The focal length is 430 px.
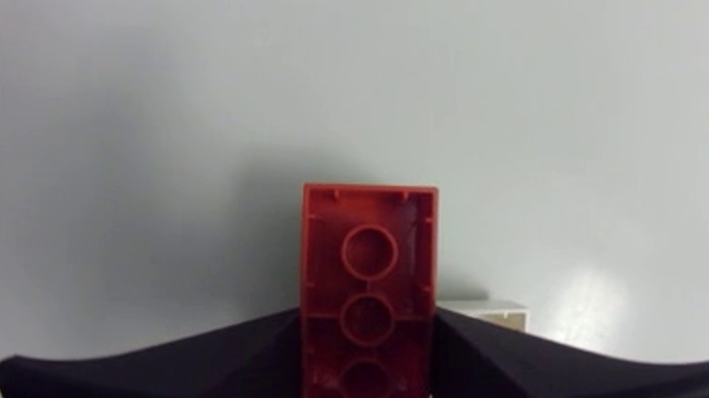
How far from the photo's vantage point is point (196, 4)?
15.4 centimetres

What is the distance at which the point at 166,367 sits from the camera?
0.171 feet

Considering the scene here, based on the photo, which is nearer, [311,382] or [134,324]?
[311,382]

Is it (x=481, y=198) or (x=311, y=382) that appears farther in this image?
(x=481, y=198)

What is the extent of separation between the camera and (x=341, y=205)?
10.6 cm

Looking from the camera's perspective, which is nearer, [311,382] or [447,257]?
[311,382]

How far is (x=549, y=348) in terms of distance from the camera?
2.46 inches

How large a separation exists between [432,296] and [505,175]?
0.067 metres

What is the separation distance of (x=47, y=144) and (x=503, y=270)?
0.195m

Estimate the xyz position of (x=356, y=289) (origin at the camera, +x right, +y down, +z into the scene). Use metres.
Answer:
(0.000, 0.022, 0.103)

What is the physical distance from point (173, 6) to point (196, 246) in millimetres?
100

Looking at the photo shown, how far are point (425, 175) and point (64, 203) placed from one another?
14.6 centimetres

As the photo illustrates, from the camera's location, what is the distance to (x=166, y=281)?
144 mm

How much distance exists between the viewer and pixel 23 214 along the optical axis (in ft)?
0.484

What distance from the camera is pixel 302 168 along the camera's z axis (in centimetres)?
14.7

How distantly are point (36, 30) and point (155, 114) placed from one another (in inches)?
3.89

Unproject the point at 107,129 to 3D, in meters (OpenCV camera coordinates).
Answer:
(-0.101, -0.028, 0.150)

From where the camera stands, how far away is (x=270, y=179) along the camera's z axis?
0.146 m

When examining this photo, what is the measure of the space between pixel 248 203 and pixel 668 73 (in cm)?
18.9

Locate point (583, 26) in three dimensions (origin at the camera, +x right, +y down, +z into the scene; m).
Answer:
(0.096, -0.074, 0.150)

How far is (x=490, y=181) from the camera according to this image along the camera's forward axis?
14.5 centimetres
